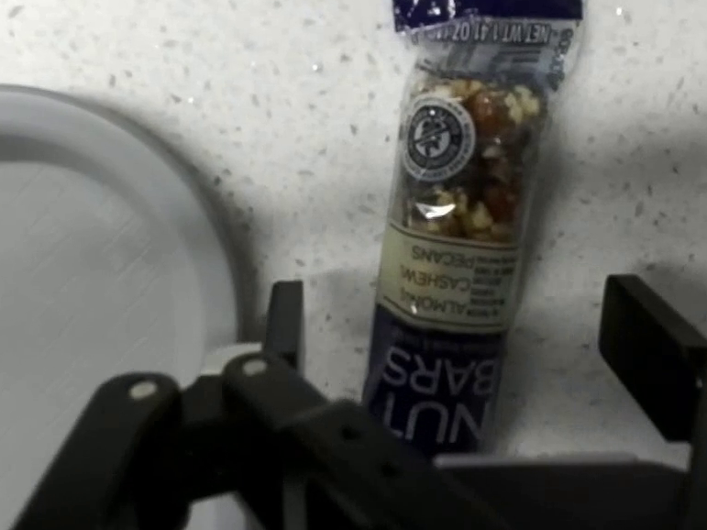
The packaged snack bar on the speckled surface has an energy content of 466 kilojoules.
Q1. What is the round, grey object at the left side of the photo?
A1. A plate

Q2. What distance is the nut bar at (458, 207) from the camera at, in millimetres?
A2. 159 millimetres.

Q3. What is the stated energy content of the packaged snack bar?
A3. 466 kilojoules

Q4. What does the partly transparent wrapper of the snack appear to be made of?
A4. Plastic film

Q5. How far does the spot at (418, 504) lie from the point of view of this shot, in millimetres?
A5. 79 millimetres.

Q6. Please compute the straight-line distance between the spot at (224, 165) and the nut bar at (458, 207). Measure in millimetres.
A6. 62 millimetres.

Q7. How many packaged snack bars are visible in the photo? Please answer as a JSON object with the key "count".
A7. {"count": 1}

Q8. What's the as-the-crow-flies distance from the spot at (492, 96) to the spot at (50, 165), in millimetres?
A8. 114 millimetres.

